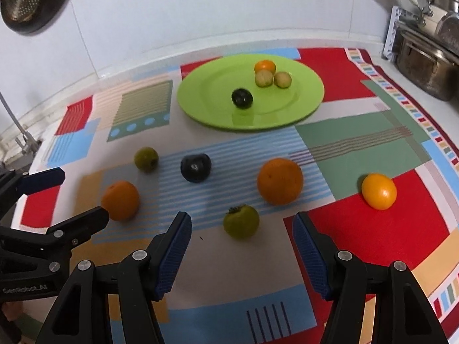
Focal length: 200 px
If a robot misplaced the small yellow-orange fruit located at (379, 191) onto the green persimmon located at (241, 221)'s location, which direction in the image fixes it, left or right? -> Right.
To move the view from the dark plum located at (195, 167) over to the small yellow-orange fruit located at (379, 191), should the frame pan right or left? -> Right.
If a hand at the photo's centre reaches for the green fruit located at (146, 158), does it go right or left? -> Left.
